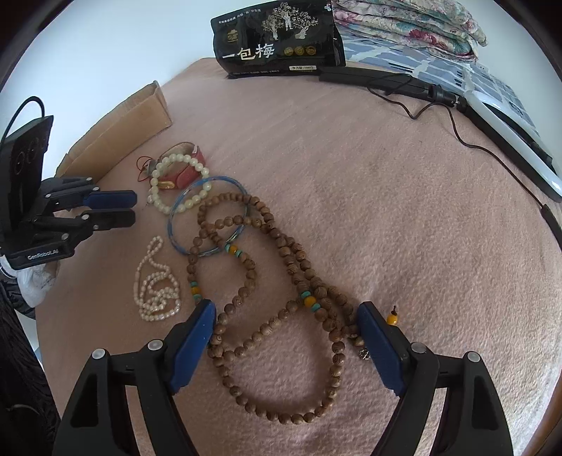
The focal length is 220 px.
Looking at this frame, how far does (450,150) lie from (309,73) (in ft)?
0.83

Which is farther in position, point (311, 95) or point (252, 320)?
point (311, 95)

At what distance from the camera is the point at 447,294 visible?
0.335ft

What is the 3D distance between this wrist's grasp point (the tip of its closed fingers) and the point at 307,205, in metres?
0.07

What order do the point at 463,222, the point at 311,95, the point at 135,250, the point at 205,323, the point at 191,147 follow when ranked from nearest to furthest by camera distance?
the point at 205,323 → the point at 463,222 → the point at 135,250 → the point at 191,147 → the point at 311,95

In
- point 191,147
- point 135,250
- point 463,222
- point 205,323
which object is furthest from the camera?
point 191,147

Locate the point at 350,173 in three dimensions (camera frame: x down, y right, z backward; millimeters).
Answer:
(-55, 53, -158)

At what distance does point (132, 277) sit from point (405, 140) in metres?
0.28

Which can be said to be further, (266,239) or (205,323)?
(266,239)

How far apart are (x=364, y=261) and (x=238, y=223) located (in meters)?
0.09

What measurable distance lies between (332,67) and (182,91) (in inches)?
13.21

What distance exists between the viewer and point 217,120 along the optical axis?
0.24 m

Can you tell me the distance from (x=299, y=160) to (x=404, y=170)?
0.09 meters

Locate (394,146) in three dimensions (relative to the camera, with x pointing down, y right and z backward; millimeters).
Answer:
(-91, 105, -167)

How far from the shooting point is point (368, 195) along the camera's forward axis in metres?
0.14

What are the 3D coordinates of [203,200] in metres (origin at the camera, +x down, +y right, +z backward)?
(-0.036, -0.066, -0.170)

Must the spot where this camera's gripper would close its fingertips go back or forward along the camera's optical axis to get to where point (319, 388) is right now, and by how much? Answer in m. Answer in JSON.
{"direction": "back", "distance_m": 0.035}

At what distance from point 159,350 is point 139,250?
0.407 feet

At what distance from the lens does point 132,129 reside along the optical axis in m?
0.23

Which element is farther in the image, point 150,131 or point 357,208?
point 150,131

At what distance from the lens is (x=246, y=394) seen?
9.8 cm

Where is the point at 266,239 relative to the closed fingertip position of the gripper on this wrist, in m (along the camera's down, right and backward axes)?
(-0.039, -0.012, -0.012)

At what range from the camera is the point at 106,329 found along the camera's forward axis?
0.13m

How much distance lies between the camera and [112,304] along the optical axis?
0.14 metres

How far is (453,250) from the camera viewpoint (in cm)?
11.4

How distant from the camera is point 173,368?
6.1 cm

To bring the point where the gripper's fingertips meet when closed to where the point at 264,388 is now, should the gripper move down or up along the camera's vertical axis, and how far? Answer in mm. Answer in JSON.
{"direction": "down", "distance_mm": 42}
